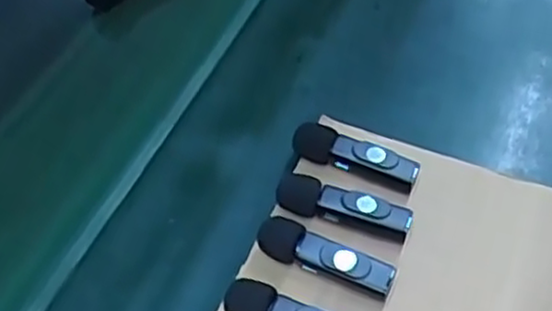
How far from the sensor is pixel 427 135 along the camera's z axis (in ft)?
1.241

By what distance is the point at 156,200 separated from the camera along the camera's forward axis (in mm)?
373

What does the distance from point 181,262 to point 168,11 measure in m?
0.225

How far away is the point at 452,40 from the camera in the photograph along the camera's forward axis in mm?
432

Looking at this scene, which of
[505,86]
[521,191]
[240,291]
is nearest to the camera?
[240,291]

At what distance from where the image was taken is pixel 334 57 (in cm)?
42.1

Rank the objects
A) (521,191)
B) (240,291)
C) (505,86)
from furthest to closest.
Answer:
(505,86) > (521,191) > (240,291)

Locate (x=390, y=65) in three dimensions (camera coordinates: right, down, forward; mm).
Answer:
(67, -53, 419)

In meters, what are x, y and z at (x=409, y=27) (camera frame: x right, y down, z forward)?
(0.083, -0.080, 0.444)

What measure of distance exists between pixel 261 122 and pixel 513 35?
6.62 inches

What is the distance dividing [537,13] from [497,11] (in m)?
0.026

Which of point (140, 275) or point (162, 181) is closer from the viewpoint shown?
point (140, 275)

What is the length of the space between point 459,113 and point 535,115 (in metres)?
0.043

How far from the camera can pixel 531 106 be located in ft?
1.282

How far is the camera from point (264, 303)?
313mm

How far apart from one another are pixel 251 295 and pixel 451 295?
3.58 inches

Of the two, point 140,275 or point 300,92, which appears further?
point 300,92

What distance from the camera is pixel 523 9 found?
0.450 meters

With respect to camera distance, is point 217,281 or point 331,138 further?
point 331,138

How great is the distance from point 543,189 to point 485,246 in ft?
0.159

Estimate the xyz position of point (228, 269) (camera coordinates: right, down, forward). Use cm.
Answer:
(-2.2, 5.2, 33.2)

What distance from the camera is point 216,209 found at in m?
0.362

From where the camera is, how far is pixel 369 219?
0.334 meters
